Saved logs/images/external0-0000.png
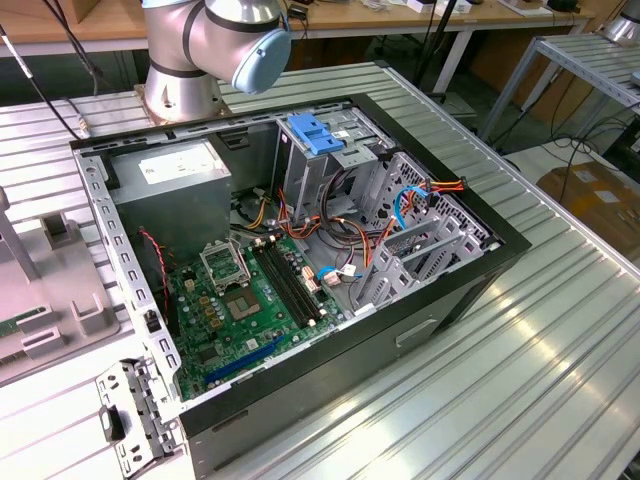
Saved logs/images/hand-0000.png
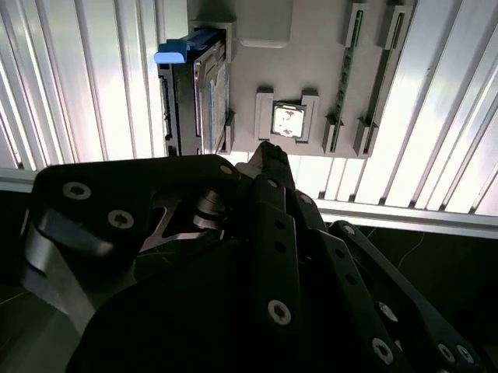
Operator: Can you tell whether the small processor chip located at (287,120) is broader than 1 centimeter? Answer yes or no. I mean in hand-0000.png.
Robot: yes
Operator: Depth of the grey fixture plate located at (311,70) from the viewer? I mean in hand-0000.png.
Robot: It's roughly 31.2 centimeters from the lens.
